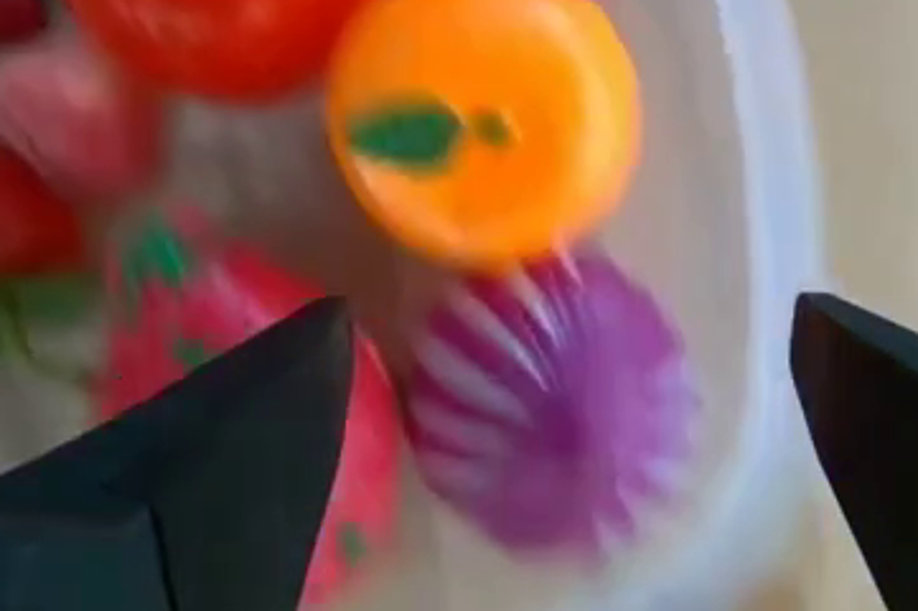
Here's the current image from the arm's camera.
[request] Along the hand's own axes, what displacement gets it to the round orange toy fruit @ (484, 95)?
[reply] left 0.013 m, up 0.025 m, forward 0.027 m
